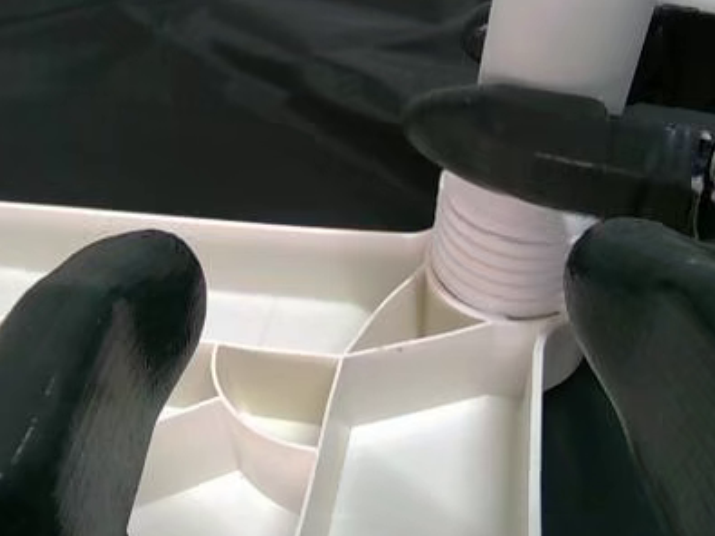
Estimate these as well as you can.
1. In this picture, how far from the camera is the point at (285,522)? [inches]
Depth: 7in.
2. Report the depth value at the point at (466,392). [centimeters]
Roughly 20cm from the viewpoint.
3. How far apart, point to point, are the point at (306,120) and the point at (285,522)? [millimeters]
About 186mm, straight-line.
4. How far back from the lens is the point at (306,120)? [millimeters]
Approximately 313mm.
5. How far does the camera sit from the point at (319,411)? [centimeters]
Depth: 19cm.
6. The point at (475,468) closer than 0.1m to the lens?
No
